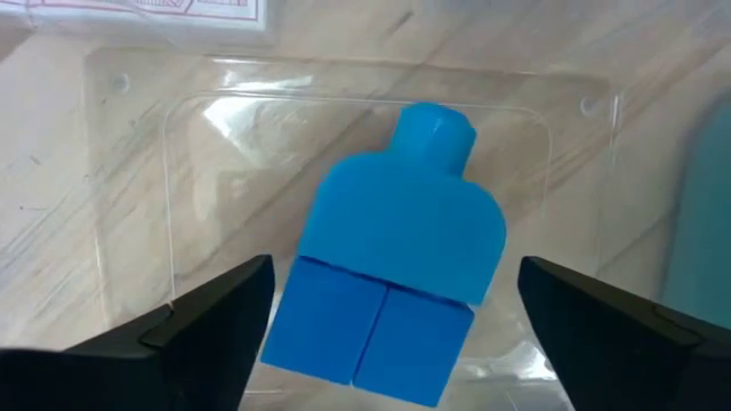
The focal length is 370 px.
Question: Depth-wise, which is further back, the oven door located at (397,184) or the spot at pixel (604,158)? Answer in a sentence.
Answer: This photo doesn't show any oven door.

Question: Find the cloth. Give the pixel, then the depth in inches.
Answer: I can't find the cloth in this picture.

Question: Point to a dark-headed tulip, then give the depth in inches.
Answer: I can't find the dark-headed tulip in this picture.

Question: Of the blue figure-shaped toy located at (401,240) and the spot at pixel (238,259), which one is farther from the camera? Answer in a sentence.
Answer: In this photo, of the spot at pixel (238,259) and the blue figure-shaped toy located at (401,240), the more distant one is the spot at pixel (238,259).

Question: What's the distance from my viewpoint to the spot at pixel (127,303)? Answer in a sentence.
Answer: The distance between the lens and the spot at pixel (127,303) is 5.9in.

